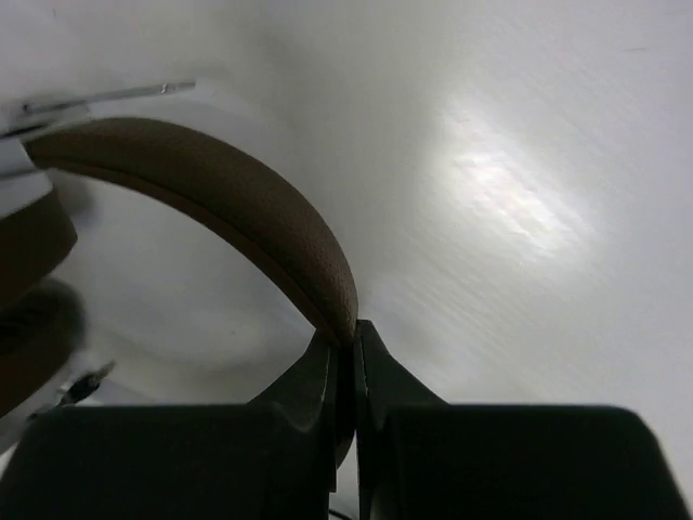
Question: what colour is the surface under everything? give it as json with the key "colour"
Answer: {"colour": "white"}

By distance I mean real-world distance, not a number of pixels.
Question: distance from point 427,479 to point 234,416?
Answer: The distance is about 1.5 centimeters.

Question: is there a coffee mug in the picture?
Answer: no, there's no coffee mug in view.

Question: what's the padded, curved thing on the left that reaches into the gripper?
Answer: a headphone headband

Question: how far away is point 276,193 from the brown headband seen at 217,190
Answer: It comes to 1.6 centimeters.

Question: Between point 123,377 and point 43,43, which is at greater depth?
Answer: Point 123,377 lies farther out.

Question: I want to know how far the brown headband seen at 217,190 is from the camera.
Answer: Roughly 9.6 centimeters from the viewpoint.

